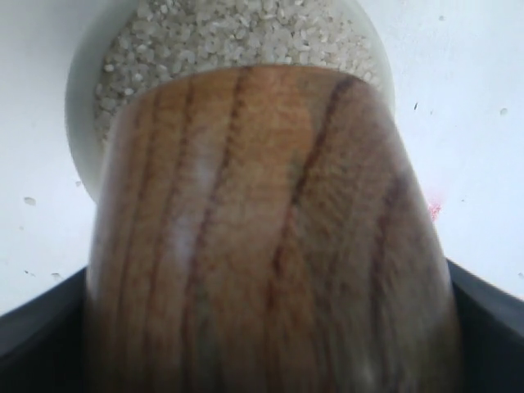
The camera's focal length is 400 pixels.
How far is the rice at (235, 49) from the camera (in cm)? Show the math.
Physical span ≈ 9.0 cm
Edge pixels: (101, 74), (353, 28)
Apparent span = √((353 − 101)² + (74 − 28)²) = 256 px
Depth = focal length × physical span ÷ apparent span = 400 × 9.0 ÷ 256 = 14.1 cm
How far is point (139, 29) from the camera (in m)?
0.136
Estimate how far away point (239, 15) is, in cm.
14.1
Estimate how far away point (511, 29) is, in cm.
20.4
